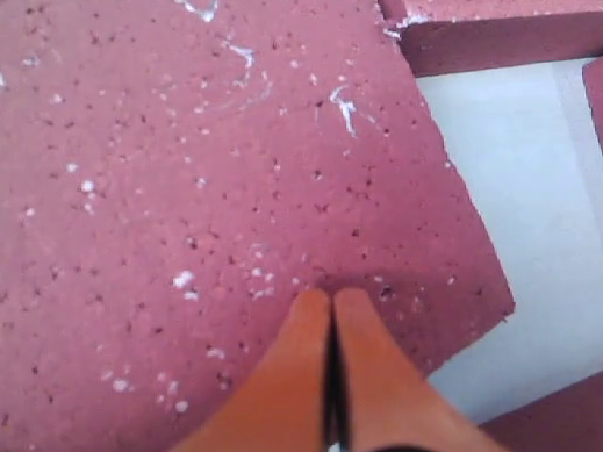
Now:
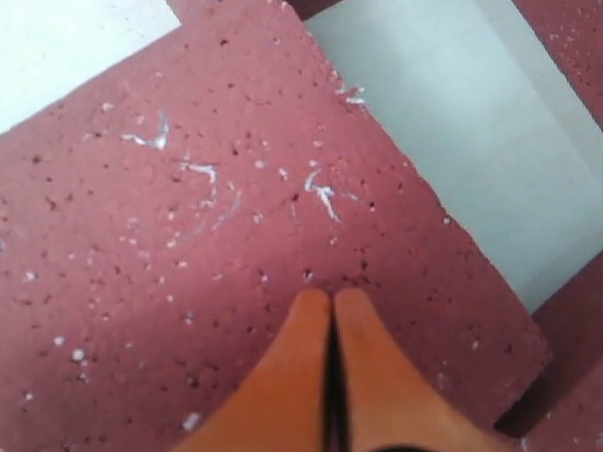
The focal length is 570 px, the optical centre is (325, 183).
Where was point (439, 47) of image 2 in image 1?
[528, 143]
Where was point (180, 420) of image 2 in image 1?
hidden
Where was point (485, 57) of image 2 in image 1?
[561, 167]
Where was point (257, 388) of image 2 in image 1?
on the gripper
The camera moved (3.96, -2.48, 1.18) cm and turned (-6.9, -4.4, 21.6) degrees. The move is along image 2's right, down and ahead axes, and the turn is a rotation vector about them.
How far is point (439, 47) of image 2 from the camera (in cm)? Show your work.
In image 1: (528, 143)
Lens distortion: small
Without the rotation = (528, 143) rotated by (6.9, 4.4, -21.6) degrees = (539, -13)
Shift in x = 539 - 439 = 100 px
Pixels from centre = 539 - 325 = 214 px
Depth = (focal length · move right - pixels from centre · move ahead) / shift = (570 · 3.96 - 214 · 1.18) / 100 = (2257.2 - 252.52) / 100 = 2004.68 / 100 = 20.0 cm
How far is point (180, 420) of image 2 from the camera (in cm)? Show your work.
In image 1: hidden, so can't triangulate
Depth by eye ≈ 11.5 cm
